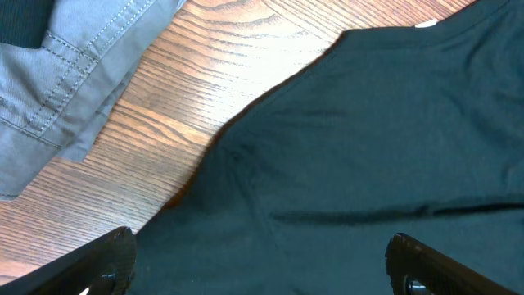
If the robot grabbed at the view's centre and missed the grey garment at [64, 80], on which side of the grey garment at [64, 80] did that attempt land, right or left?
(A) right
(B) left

A

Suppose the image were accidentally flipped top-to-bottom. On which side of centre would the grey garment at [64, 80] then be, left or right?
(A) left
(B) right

A

